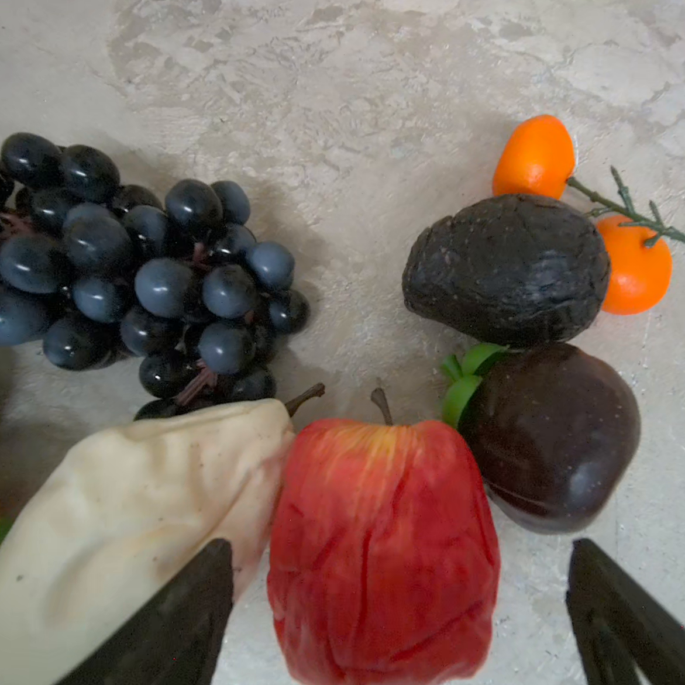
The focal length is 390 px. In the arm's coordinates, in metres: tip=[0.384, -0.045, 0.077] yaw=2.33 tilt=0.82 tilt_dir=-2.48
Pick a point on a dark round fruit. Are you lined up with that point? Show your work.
Dark round fruit: at (31, 156)
Going straight down, the gripper lands at: (397, 568)
Offset right in the picture ≈ -0.130 m
Offset up in the picture ≈ 0.123 m
Picture right, in the arm's axes = (cos(yaw), sin(yaw)) = (cos(2.33), sin(2.33)) = (-0.688, 0.725)
Picture up, in the arm's axes = (-sin(yaw), cos(yaw)) = (-0.725, -0.688)
Move = offset right × picture right + offset up × picture up = -0.130 × (-0.688, 0.725) + 0.123 × (-0.725, -0.688) = (0.000, -0.179) m
New position = tip + move = (0.384, -0.045) + (0.000, -0.179) = (0.384, -0.224) m
Length of the move = √(0.000² + (-0.179)²) = 0.179 m
Lined up (within 0.02 m)? 0.179 ≥ 0.02, so no
